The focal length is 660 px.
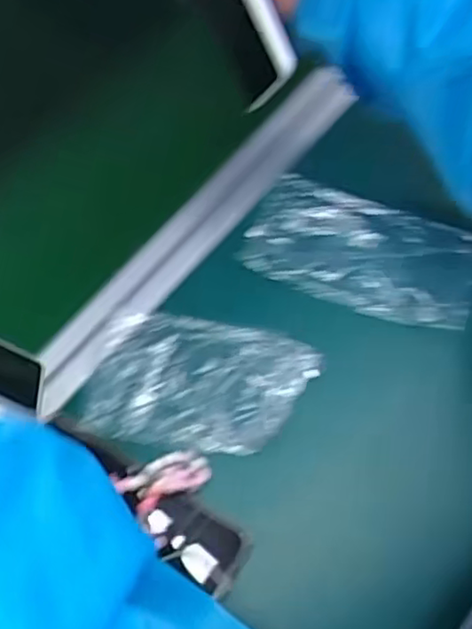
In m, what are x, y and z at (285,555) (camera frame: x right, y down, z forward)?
(0.033, 0.159, 0.431)

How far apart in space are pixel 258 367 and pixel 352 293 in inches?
3.67

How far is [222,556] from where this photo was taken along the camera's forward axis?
42.2 centimetres

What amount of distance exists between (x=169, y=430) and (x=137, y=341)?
0.245 ft

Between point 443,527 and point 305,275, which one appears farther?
point 305,275

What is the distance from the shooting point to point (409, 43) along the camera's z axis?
1.398 ft

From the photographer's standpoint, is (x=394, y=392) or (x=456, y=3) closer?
(x=456, y=3)

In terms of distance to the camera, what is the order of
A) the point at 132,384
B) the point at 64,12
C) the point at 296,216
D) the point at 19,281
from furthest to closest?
the point at 19,281
the point at 64,12
the point at 296,216
the point at 132,384

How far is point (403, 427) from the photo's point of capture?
47.1 cm

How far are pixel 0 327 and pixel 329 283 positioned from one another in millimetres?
843

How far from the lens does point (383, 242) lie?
1.721 feet

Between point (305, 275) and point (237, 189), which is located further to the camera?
point (237, 189)

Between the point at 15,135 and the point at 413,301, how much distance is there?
761 mm

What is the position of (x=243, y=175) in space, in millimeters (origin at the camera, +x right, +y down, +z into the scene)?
(6, -118, 571)

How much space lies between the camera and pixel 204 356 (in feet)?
1.59

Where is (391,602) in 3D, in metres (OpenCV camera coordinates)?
(0.101, 0.187, 0.422)

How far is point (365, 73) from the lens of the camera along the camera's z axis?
1.480ft

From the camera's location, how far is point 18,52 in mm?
927

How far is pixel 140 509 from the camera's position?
0.42m

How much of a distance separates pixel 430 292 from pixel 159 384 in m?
0.21

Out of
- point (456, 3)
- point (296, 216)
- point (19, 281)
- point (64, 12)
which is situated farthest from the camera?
point (19, 281)

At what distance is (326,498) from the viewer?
1.473 feet

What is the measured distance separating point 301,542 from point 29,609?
0.24 m
